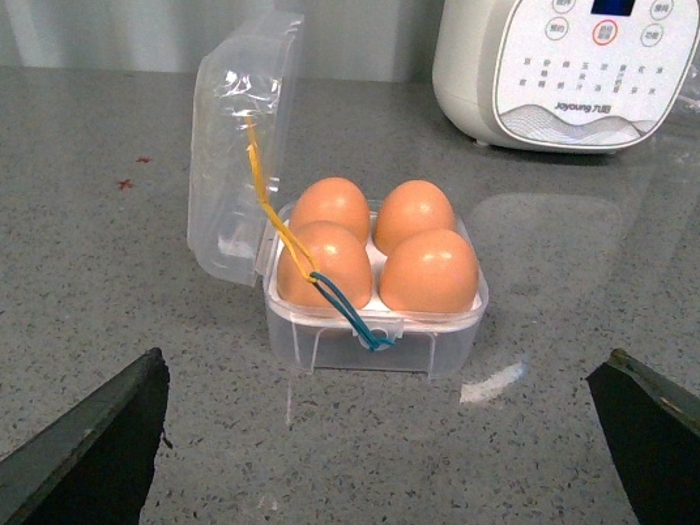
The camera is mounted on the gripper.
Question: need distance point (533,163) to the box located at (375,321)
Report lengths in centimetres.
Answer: 31.6 centimetres

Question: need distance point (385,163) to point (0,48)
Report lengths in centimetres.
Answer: 55.0 centimetres

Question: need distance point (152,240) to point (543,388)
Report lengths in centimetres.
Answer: 23.5 centimetres

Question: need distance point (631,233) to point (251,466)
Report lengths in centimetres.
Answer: 31.0 centimetres

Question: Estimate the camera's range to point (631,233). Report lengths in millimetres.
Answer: 370 millimetres

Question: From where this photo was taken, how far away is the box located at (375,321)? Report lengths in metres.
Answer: 0.213 metres

